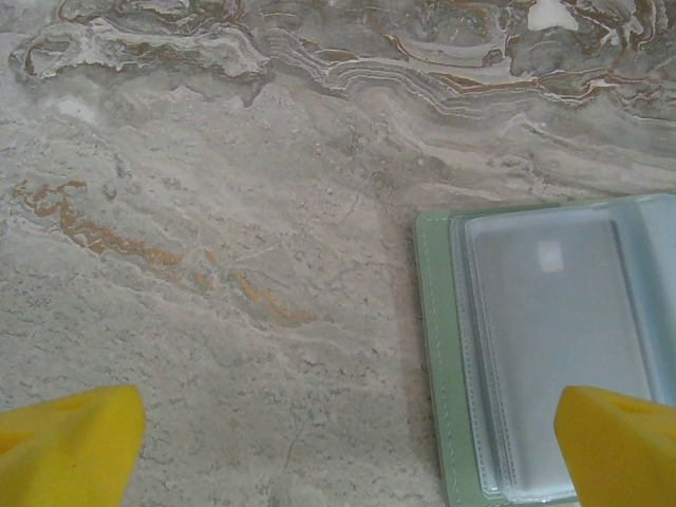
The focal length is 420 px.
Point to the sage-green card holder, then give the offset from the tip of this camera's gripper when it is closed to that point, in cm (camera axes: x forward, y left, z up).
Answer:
[549, 349], offset (4.7, -6.9, 0.3)

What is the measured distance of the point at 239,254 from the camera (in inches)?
6.12

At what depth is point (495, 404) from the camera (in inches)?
5.44

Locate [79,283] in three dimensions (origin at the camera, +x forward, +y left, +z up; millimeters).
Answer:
(152, 98, -11)

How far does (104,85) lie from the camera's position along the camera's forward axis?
0.167m

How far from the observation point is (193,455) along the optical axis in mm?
142

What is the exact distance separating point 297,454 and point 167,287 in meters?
0.076

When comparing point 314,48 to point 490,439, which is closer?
point 490,439

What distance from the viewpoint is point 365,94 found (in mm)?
168

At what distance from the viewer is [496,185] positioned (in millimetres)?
162

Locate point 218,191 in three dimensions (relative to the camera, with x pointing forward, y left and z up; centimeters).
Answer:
(16.0, 4.8, 2.4)

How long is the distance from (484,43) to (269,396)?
0.543 ft

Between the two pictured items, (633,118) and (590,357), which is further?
(633,118)

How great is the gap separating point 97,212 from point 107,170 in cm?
1.7

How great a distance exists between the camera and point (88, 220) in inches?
6.17

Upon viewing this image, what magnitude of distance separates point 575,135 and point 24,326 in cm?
22.3

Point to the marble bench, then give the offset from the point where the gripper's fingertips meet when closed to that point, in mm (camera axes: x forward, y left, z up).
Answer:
(211, 211), offset (65, 51, 51)

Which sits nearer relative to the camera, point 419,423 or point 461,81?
point 419,423

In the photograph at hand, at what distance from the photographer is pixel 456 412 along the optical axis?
0.464 ft
